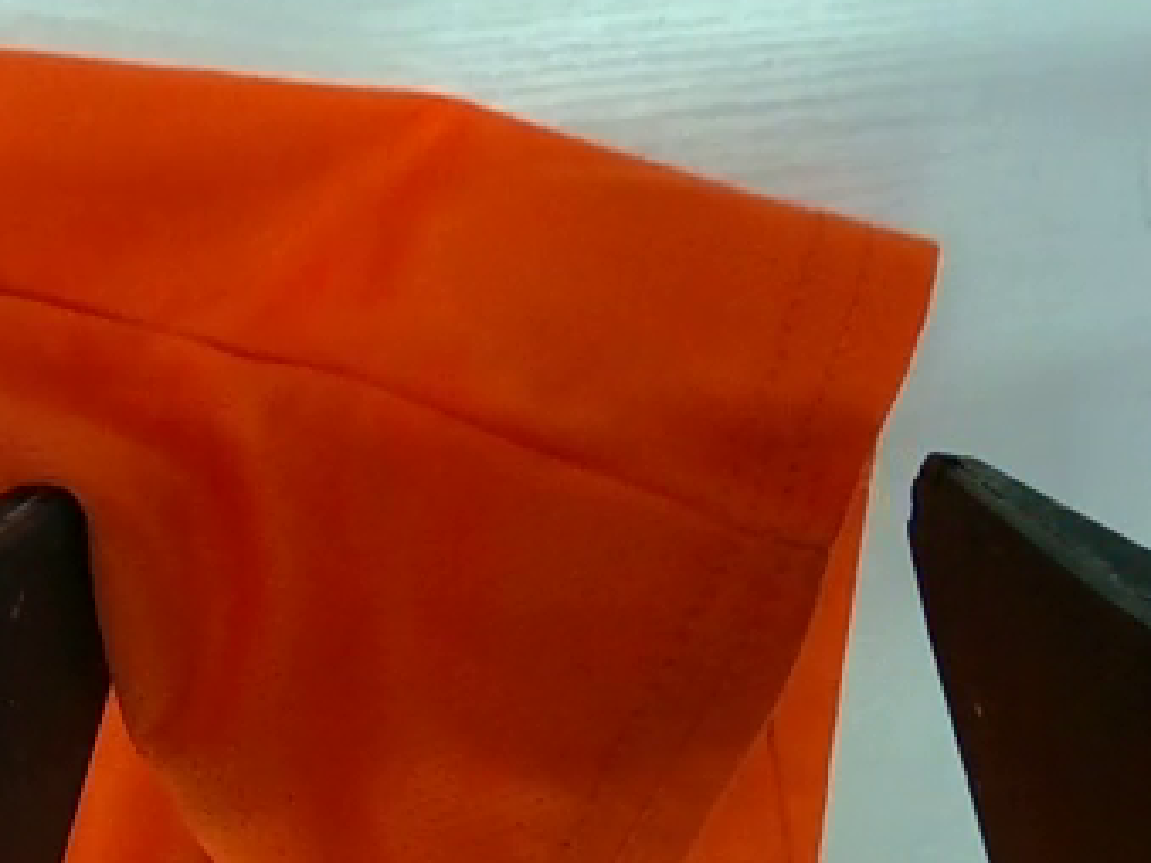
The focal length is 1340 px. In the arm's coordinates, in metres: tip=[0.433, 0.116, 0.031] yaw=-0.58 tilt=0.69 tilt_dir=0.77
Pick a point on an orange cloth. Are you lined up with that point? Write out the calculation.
Orange cloth: at (456, 423)
Spot straight below the gripper: (499, 446)
Error right in the picture ≈ -0.005 m
Error up in the picture ≈ 0.003 m
Picture right, in the arm's axes = (cos(yaw), sin(yaw)) = (cos(-0.58), sin(-0.58)) = (0.836, -0.548)
Picture up, in the arm's axes = (-sin(yaw), cos(yaw)) = (0.548, 0.836)
Move = error right × picture right + error up × picture up = -0.005 × (0.836, -0.548) + 0.003 × (0.548, 0.836) = (-0.003, 0.005) m
Goal = tip + move = (0.433, 0.116) + (-0.003, 0.005) = (0.430, 0.121) m
Distance to move = √((-0.003)² + 0.005²) = 0.006 m
Lined up (within 0.02 m)? 0.006 < 0.02, so yes
